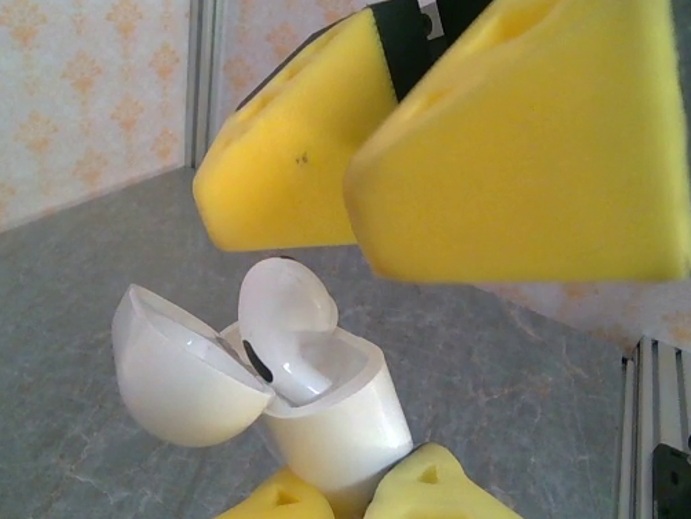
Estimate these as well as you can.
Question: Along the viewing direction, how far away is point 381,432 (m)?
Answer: Approximately 0.080 meters.

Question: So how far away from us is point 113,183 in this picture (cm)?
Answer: I'd say 78.5 centimeters.

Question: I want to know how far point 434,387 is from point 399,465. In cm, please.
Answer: Somewhere around 48.3 centimeters.

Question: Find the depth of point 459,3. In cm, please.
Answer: 13.4 centimeters or so.

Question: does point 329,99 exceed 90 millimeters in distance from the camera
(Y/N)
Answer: Y

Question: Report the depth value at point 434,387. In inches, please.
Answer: 21.5 inches, roughly.

